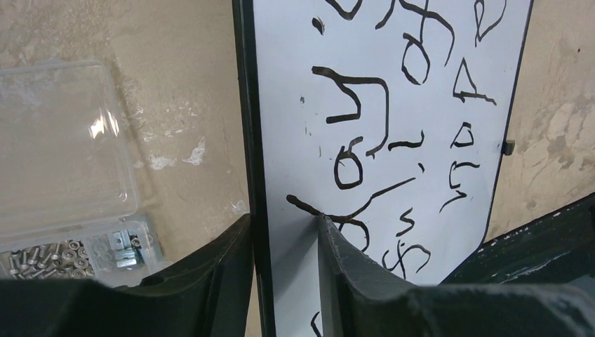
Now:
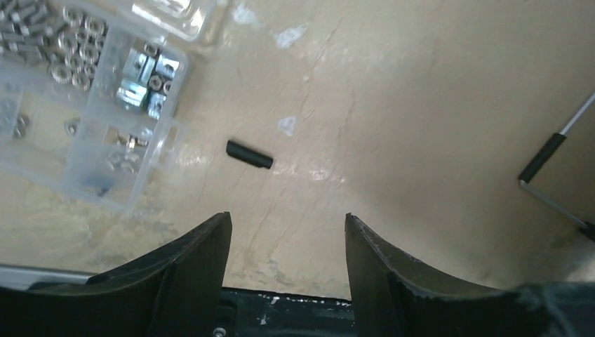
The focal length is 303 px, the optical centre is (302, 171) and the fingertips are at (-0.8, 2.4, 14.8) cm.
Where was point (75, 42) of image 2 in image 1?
[72, 251]
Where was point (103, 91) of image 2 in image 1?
[105, 270]
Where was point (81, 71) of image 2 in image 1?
[88, 265]
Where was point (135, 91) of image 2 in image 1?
[127, 257]
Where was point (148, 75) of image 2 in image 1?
[128, 241]
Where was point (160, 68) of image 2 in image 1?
[132, 232]
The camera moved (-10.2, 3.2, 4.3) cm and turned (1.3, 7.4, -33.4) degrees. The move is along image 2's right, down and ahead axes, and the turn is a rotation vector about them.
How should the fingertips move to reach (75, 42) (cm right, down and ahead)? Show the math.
In image 1: (72, 251)
Lens distortion: small
With the camera's turn undone = (72, 251) rotated by (-1.3, -7.4, 33.4) degrees = (-5, 99)
Disparity in x = -5 - 75 = -80 px
Pixels from centre = -5 - 302 = -307 px
Depth = (focal length * move right - pixels from centre * move ahead) / disparity = (303 * (-10.2) - (-307) * 4.3) / (-80) = (-3090.6 - (-1320.1)) / (-80) = -1770.5 / (-80) = 22.1 cm
Right of the camera ≈ -16.8 cm
Down from the camera ≈ -9.5 cm
From the fingertips = (right, down, depth) - fingertips = (-16.8, -9.5, 22.1) - (-0.8, 2.4, 14.8) = (-16.0, -11.9, 7.3) cm
Would the fingertips close on that exact spot? no
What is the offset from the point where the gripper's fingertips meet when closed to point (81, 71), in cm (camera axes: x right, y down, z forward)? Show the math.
In image 1: (88, 265)
Lens distortion: small
With the camera's turn undone = (88, 265) rotated by (-1.3, -7.4, 33.4) degrees = (3, 122)
Disparity in x = 3 - 81 = -78 px
Pixels from centre = 3 - 302 = -299 px
Depth = (focal length * move right - pixels from centre * move ahead) / disparity = (303 * (-10.2) - (-299) * 4.3) / (-78) = (-3090.6 - (-1285.7)) / (-78) = -1804.9 / (-78) = 23.1 cm
Right of the camera ≈ -17.1 cm
Down from the camera ≈ -7.7 cm
From the fingertips = (right, down, depth) - fingertips = (-17.1, -7.7, 23.1) - (-0.8, 2.4, 14.8) = (-16.3, -10.1, 8.3) cm
Would the fingertips close on that exact spot? no
